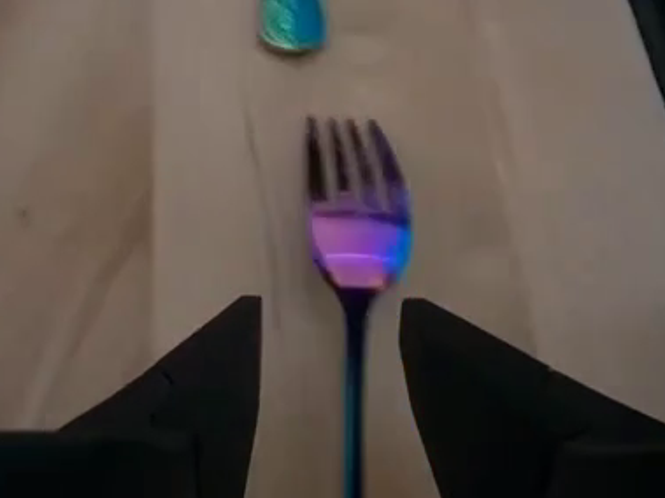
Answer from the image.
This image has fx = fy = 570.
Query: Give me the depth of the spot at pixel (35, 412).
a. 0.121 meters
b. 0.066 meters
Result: a
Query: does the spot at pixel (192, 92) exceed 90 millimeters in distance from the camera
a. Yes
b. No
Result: a
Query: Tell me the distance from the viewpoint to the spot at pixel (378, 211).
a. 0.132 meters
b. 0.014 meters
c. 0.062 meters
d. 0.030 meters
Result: a
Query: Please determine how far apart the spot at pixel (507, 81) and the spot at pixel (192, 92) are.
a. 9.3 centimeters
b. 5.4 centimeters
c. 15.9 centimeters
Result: a
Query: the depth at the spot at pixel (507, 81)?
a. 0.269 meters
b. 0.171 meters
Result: b
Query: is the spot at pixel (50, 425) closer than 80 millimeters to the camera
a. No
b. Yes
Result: a
